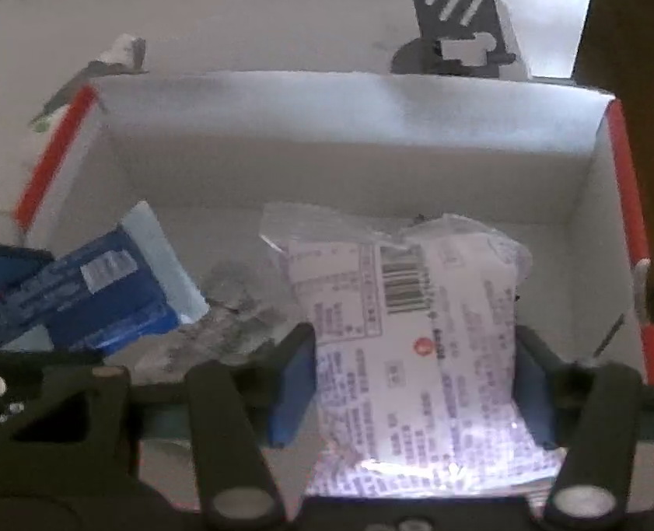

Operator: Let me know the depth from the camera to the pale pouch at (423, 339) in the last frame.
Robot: 131mm
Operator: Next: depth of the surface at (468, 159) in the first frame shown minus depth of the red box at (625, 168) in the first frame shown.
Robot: 71mm
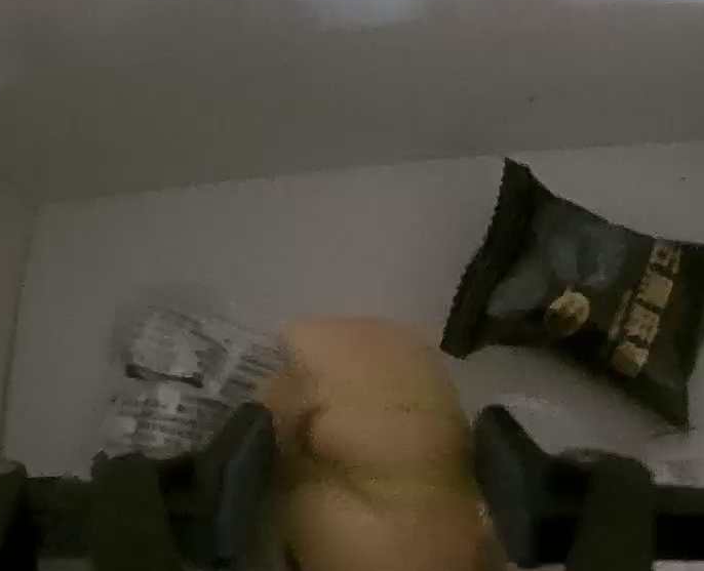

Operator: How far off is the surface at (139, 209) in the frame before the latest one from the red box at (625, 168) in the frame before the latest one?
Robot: 202mm
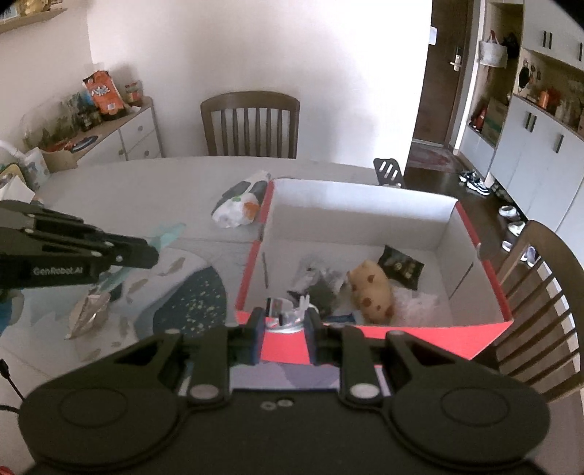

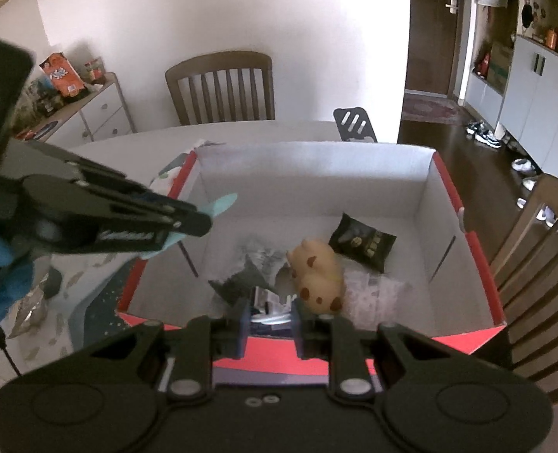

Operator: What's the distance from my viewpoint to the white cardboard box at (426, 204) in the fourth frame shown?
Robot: 313mm
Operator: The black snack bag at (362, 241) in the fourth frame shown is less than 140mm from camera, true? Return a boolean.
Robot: False
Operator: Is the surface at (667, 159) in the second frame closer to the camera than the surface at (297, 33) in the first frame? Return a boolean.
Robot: True
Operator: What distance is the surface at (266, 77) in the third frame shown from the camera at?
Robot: 1031mm
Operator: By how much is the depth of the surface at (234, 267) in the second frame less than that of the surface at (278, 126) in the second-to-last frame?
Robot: 908mm
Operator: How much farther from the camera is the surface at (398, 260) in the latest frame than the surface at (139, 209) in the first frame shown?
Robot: 111mm
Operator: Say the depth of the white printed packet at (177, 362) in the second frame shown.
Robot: 217mm
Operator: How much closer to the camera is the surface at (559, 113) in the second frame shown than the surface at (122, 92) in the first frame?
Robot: 75mm
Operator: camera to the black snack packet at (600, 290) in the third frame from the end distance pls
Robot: 183mm
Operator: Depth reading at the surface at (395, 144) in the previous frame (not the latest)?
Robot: 1197mm
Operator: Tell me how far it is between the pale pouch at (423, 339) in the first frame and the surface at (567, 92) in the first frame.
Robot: 177mm
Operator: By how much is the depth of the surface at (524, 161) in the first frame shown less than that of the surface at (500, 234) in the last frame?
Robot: 968mm
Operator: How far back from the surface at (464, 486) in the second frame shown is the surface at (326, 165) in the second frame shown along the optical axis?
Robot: 117mm
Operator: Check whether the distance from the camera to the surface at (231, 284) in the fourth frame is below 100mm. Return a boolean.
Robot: False
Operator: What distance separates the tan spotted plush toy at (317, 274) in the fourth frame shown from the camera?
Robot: 264mm
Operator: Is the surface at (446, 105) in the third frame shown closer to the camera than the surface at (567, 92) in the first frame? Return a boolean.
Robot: False
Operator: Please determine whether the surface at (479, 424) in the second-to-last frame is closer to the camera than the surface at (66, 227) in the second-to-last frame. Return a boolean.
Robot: True
